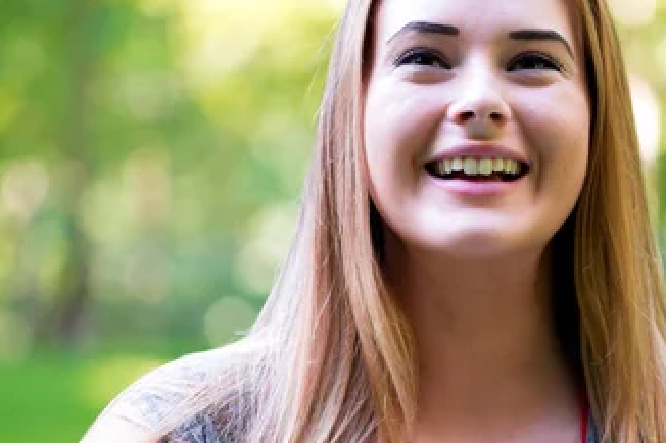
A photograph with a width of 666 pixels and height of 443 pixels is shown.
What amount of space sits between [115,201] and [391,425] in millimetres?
33126

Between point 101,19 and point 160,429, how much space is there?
13.0 m

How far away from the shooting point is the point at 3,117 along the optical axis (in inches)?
829

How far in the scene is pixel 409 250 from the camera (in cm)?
230

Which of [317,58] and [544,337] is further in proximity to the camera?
[317,58]

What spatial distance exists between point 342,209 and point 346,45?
211 millimetres

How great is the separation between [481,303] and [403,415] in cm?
19

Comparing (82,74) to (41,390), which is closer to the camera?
(41,390)

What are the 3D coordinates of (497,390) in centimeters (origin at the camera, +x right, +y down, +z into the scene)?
(22, 23, 230)

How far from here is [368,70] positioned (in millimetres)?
2228

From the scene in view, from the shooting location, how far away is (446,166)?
2.13m

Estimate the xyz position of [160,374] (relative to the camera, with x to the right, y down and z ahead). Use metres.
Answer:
(-0.22, 0.20, 2.22)

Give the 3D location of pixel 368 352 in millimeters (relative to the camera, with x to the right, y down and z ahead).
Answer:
(46, 167, 2220)

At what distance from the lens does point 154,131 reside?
24.9 meters

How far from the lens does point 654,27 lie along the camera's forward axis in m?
14.3

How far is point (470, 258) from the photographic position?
85.1 inches

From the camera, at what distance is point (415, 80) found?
2158 mm

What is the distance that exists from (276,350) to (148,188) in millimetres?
28564

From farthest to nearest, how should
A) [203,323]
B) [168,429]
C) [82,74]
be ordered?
1. [203,323]
2. [82,74]
3. [168,429]

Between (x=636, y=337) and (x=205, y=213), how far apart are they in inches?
1307

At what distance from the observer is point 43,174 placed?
85.9 ft

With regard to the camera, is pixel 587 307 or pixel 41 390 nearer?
pixel 587 307

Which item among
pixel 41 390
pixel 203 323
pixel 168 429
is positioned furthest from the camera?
pixel 203 323
